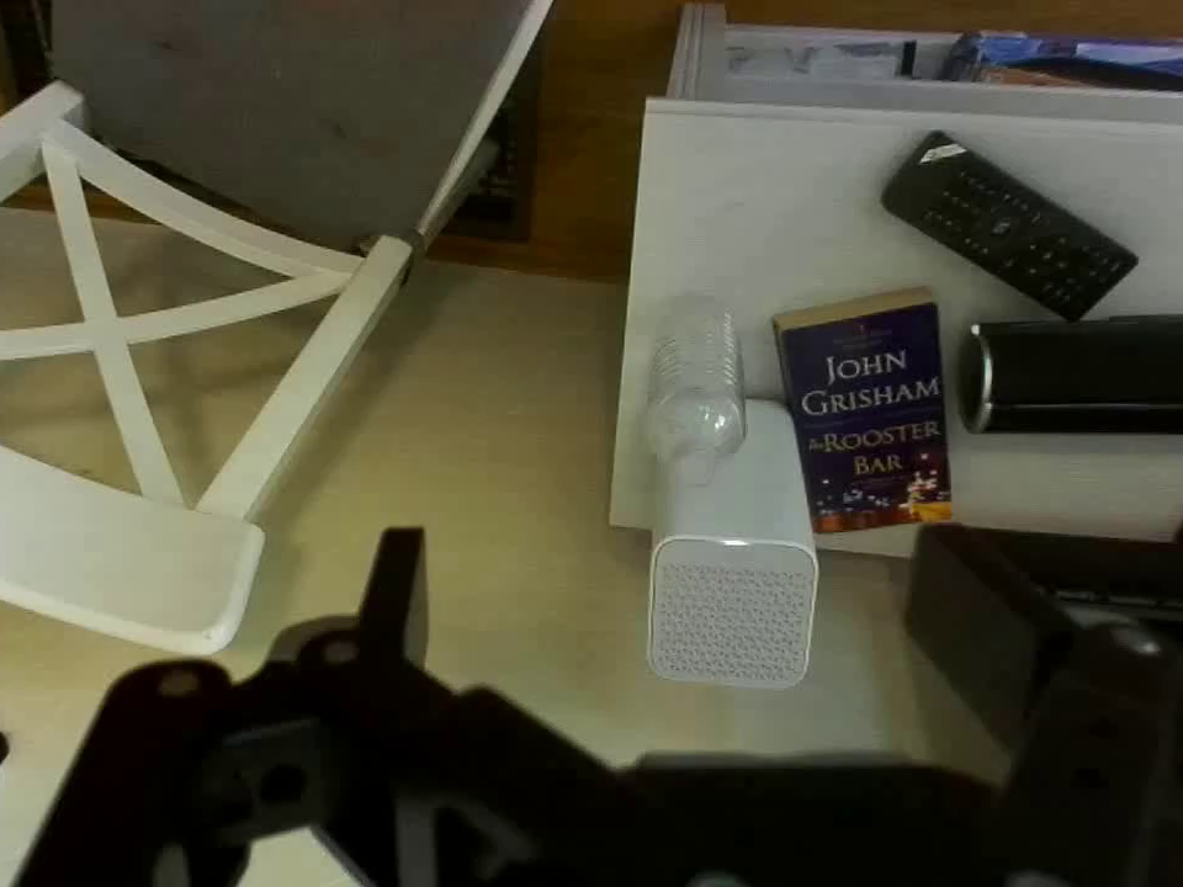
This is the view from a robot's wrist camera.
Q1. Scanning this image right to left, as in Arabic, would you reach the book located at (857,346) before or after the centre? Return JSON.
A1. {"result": "before"}

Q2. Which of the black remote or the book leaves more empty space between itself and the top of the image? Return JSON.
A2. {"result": "the book"}

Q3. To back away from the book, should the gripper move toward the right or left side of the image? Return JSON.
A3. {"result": "left"}

